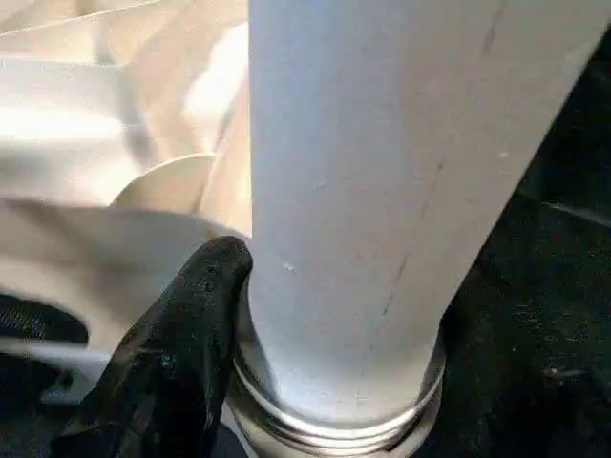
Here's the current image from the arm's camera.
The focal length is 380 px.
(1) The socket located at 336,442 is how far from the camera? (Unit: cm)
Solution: 8.2
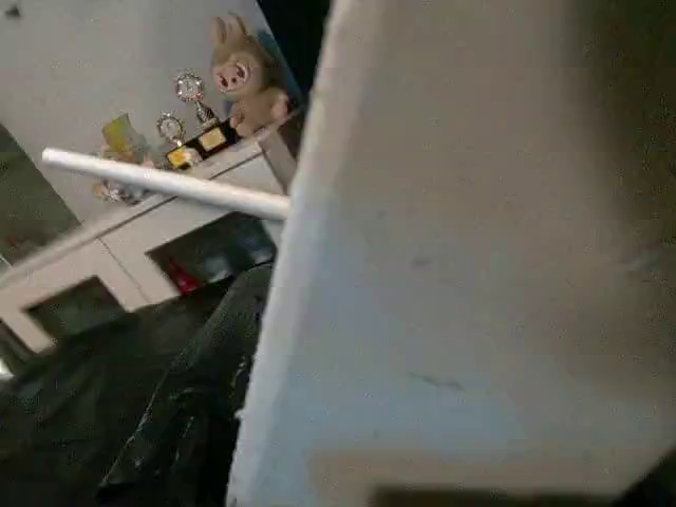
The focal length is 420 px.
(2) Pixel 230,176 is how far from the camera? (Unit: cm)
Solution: 60.7
